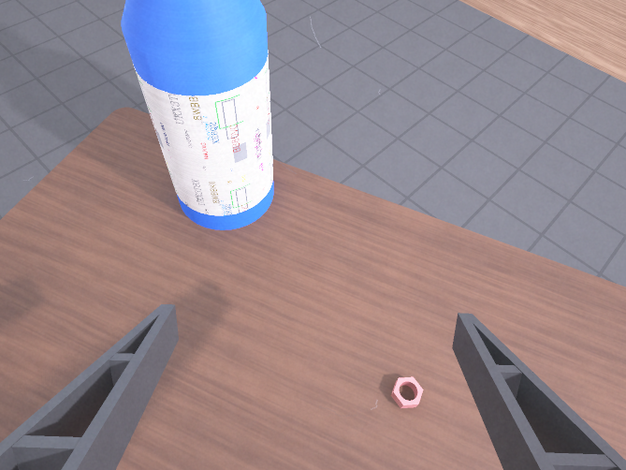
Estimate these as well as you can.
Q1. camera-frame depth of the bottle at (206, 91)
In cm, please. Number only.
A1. 18.6

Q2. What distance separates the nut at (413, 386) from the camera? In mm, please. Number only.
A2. 221

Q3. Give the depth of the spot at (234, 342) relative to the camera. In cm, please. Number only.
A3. 23.3

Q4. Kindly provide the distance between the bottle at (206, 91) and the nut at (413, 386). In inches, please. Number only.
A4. 6.6

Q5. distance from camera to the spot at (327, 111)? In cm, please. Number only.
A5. 33.4

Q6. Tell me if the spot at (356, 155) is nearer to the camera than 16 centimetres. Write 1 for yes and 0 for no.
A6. 0

